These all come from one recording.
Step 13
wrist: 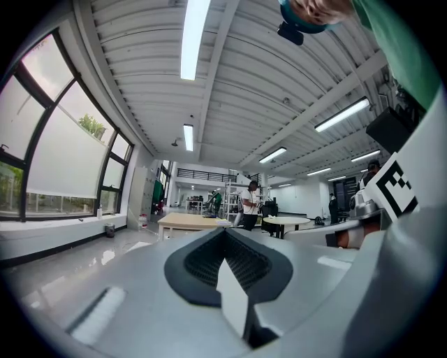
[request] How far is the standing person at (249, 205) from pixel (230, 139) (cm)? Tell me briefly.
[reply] Roughly 194 cm in a straight line.
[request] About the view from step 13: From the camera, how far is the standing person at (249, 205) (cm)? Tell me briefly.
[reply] Close to 225 cm.
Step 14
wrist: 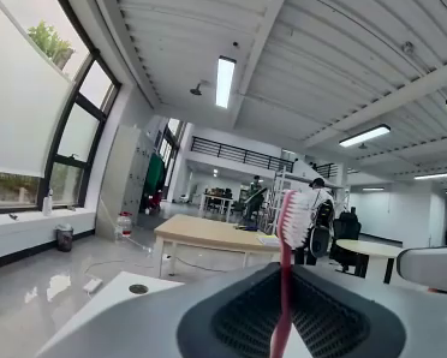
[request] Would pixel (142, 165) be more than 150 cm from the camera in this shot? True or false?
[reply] true
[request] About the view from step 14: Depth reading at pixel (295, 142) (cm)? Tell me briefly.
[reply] Pixel (295, 142) sits about 432 cm away.
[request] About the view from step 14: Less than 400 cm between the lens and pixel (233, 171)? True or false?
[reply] false
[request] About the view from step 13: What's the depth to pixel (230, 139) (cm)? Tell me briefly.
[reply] Around 302 cm.
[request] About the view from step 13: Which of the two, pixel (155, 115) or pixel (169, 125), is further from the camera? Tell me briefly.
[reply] Pixel (169, 125) is further away.
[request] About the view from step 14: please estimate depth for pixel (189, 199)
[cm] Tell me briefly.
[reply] The depth is 541 cm.
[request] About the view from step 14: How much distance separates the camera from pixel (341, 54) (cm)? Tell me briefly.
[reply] It's 148 cm away.
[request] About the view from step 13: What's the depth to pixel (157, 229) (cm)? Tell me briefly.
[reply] Somewhere near 270 cm.
